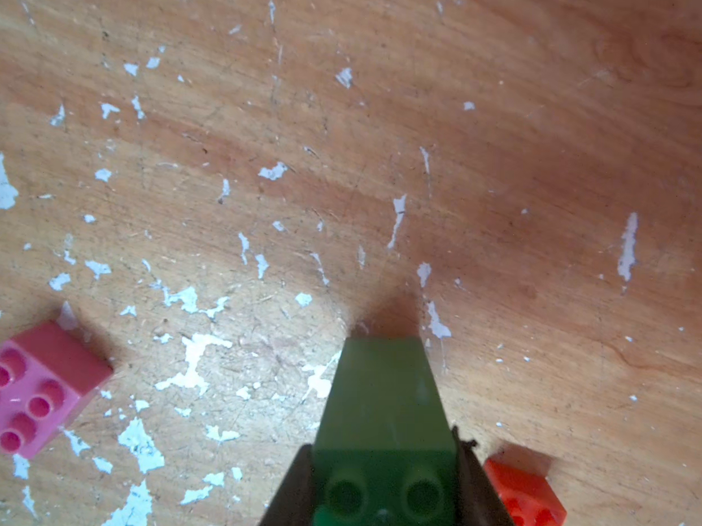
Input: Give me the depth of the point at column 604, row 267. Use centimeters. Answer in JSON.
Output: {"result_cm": 15.7}
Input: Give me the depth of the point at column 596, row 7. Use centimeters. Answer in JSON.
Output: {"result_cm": 14.1}
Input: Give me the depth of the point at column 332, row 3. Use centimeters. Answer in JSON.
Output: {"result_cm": 14.3}
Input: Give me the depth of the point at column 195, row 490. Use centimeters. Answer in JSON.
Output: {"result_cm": 17.5}
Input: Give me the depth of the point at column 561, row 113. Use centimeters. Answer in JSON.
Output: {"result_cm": 14.7}
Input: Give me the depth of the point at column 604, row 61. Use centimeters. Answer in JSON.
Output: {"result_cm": 14.4}
